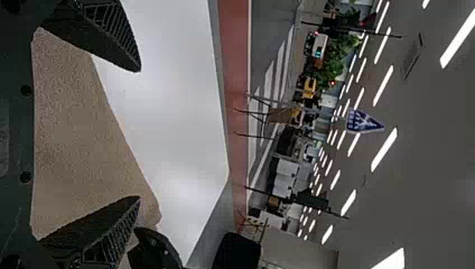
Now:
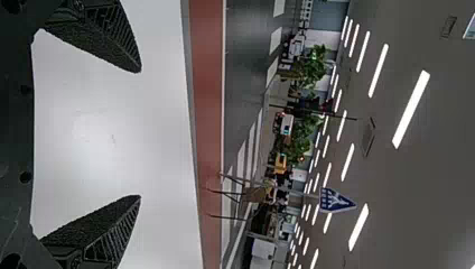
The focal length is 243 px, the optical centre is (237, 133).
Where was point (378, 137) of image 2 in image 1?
[422, 56]
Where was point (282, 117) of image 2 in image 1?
[315, 36]
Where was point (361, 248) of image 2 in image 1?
[383, 168]
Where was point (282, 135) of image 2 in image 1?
[314, 57]
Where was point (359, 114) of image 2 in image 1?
[404, 32]
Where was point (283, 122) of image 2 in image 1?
[316, 43]
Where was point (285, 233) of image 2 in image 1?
[309, 157]
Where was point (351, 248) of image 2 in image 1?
[373, 169]
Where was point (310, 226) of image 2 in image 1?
[335, 150]
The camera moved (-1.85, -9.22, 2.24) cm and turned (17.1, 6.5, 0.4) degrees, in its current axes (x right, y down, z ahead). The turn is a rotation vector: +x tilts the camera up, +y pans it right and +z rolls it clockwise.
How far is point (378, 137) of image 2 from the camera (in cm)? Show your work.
Same point in image 1: (422, 56)
Lens distortion: small
With the camera's turn undone = (422, 56) rotated by (-17.1, -6.5, -0.4) degrees = (375, 133)
Parallax in y = 133 - 137 = -4 px, too small to triangulate
Estimated depth ≈ 471.0 cm
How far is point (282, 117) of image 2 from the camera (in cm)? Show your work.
Same point in image 1: (315, 36)
Lens distortion: small
With the camera's turn undone = (315, 36) rotated by (-17.1, -6.5, -0.4) degrees = (281, 114)
Parallax in y = 114 - 117 = -3 px, too small to triangulate
Estimated depth ≈ 855.8 cm
